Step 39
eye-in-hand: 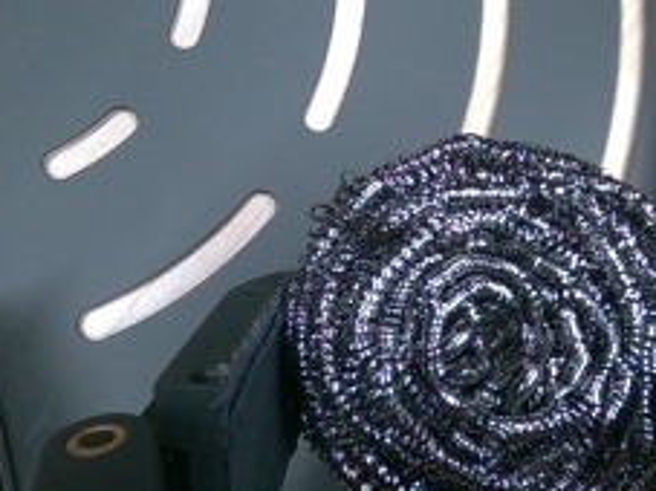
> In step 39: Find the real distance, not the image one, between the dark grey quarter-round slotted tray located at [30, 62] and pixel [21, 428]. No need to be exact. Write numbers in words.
nine centimetres
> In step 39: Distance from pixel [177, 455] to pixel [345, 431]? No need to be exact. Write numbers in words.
two centimetres
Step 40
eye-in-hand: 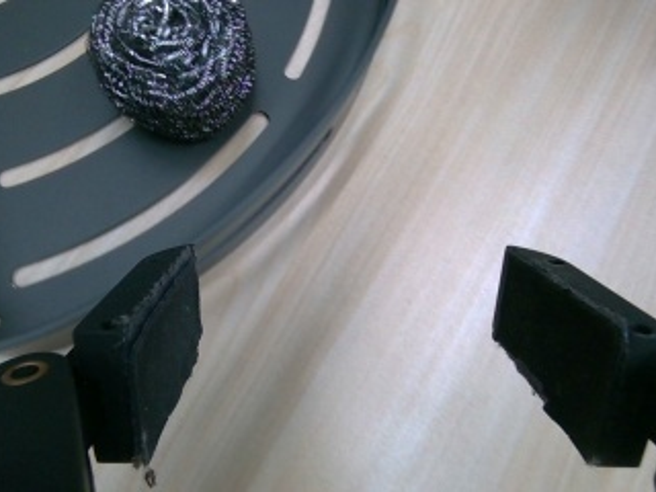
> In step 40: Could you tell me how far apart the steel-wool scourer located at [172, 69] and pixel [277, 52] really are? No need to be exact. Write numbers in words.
six centimetres
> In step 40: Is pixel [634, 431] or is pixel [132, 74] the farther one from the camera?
pixel [132, 74]
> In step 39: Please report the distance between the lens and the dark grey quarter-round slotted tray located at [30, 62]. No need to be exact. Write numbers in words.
seventeen centimetres
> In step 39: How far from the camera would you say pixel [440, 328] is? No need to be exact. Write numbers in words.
eight centimetres
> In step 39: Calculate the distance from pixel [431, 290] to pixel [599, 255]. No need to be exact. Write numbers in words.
two centimetres
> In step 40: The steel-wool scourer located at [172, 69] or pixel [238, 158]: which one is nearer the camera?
the steel-wool scourer located at [172, 69]
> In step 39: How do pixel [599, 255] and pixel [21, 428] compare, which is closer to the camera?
pixel [599, 255]
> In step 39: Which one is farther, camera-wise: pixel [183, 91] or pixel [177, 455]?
pixel [183, 91]
